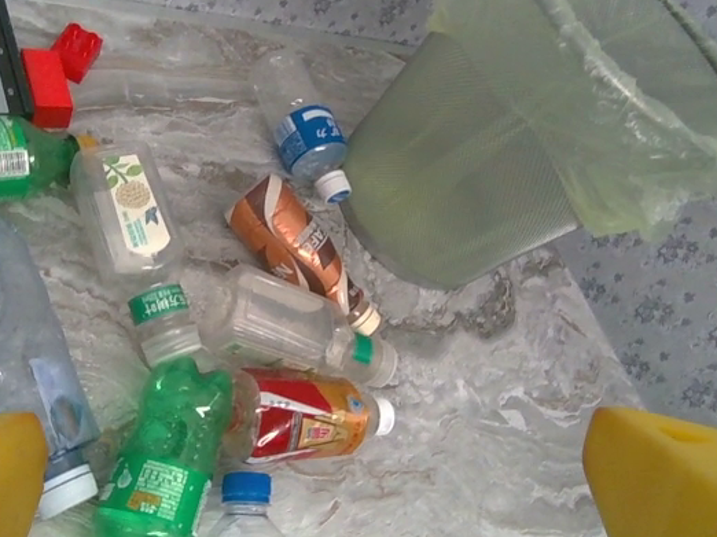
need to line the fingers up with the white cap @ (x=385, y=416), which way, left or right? Right for the white cap @ (x=385, y=416).
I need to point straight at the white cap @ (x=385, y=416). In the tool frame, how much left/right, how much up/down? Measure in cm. Move the gripper 5.9 cm to the right and 23.6 cm down.
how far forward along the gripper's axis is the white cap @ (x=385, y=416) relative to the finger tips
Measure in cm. The white cap @ (x=385, y=416) is 25.2 cm ahead.
